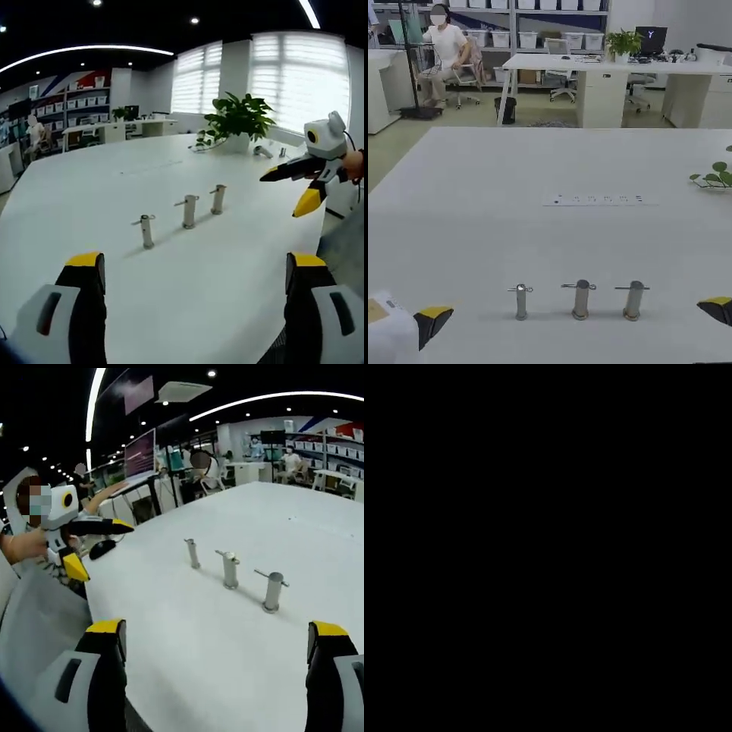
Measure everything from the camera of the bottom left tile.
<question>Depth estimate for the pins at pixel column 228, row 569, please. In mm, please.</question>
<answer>239 millimeters</answer>
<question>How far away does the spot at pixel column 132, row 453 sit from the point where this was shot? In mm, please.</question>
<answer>794 millimeters</answer>
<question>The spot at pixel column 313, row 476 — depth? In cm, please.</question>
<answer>319.0 centimeters</answer>
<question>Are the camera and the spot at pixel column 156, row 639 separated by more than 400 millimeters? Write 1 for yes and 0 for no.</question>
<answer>0</answer>
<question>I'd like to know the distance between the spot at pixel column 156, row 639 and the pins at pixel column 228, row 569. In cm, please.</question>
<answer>15.3 centimeters</answer>
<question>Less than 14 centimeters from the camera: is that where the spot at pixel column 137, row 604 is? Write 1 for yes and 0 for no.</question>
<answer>0</answer>
